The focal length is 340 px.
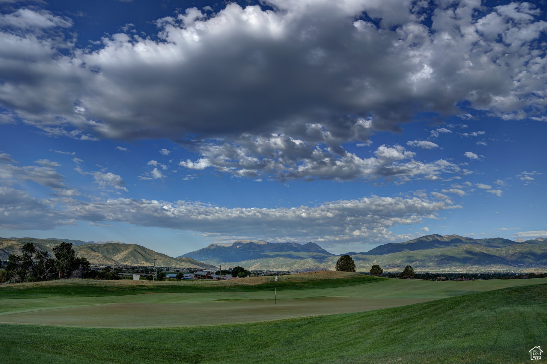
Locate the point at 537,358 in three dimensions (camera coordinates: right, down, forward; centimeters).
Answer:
(937, 626, 1209)

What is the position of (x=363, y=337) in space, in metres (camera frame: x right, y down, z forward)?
(5.80, 10.06, 22.06)

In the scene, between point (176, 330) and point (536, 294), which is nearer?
point (536, 294)

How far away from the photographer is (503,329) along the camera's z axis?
621 inches

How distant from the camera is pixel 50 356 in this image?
645 inches

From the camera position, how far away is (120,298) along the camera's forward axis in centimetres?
6725

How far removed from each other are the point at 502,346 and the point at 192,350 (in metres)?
17.2

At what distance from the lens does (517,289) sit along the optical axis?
2350 centimetres

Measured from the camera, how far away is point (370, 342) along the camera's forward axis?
2033 cm

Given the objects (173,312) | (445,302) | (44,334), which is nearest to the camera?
(44,334)

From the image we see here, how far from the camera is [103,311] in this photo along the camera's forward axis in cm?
4353

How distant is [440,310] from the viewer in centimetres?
2364

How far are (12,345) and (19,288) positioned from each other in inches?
2913

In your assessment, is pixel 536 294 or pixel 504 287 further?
pixel 504 287

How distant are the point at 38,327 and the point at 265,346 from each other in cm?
1586

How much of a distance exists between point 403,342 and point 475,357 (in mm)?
5381

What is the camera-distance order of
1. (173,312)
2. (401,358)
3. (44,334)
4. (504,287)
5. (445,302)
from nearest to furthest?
(401,358) < (44,334) < (445,302) < (173,312) < (504,287)

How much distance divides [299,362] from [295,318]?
15.4 metres

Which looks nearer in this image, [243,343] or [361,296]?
[243,343]

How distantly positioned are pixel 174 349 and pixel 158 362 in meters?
3.32

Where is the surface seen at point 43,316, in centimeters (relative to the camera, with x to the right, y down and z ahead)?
(-2487, 1451, 3684)

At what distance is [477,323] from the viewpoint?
58.4 ft

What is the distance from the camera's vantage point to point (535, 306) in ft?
60.3
